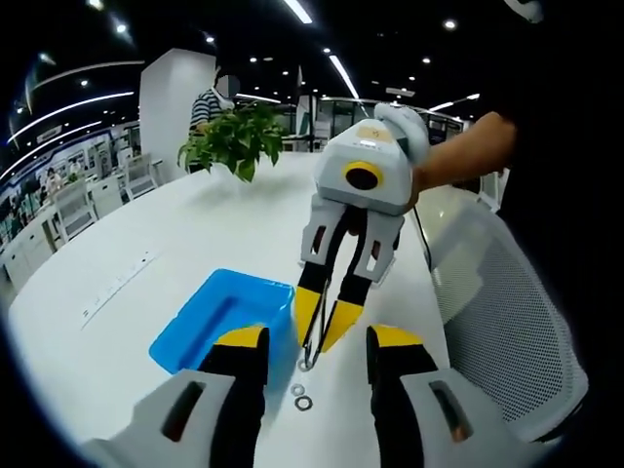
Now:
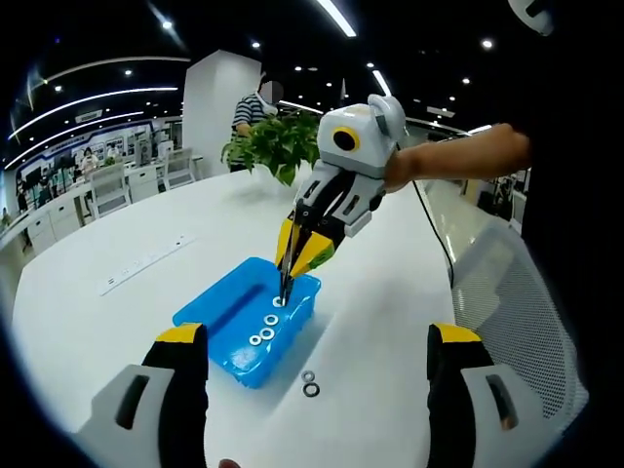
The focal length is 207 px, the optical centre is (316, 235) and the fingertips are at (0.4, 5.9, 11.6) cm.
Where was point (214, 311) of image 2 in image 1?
[190, 333]
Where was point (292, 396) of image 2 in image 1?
[285, 411]
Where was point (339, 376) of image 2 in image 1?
[330, 387]
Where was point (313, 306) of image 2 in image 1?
[291, 315]
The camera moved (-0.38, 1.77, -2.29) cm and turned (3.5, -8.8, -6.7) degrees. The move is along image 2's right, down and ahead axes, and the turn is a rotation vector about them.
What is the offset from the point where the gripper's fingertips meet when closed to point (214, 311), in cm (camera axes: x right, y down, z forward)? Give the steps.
Same point in image 1: (190, 333)
Lens distortion: too large to triangulate
Depth ≈ 24.5 cm
Right of the camera ≈ -14.0 cm
Down from the camera ≈ 10.4 cm
From the fingertips = (right, down, depth) - fingertips = (-14.0, 10.4, 24.5) - (0.4, 5.9, 11.6) = (-14.4, 4.5, 12.9) cm
If I closed now, would that point be between the fingertips? no
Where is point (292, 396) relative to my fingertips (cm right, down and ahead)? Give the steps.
Same point in image 1: (285, 411)
Lens distortion: too large to triangulate
Depth ≈ 17.0 cm
Right of the camera ≈ -2.6 cm
Down from the camera ≈ 17.2 cm
From the fingertips = (right, down, depth) - fingertips = (-2.6, 17.2, 17.0) - (0.4, 5.9, 11.6) = (-3.0, 11.3, 5.4) cm
If I closed now, would that point be between the fingertips? no
